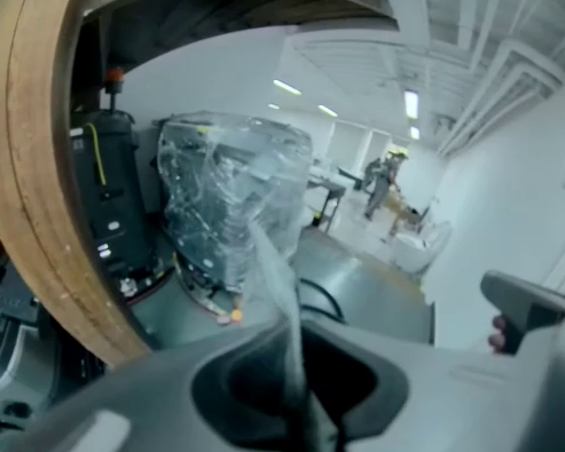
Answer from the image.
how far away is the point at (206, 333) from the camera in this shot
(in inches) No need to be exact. 33in.
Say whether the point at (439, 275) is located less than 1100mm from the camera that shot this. No.
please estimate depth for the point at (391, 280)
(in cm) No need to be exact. 169cm.
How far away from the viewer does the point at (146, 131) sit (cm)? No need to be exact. 115cm.
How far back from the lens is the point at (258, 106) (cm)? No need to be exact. 183cm.
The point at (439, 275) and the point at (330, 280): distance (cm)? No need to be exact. 142cm.
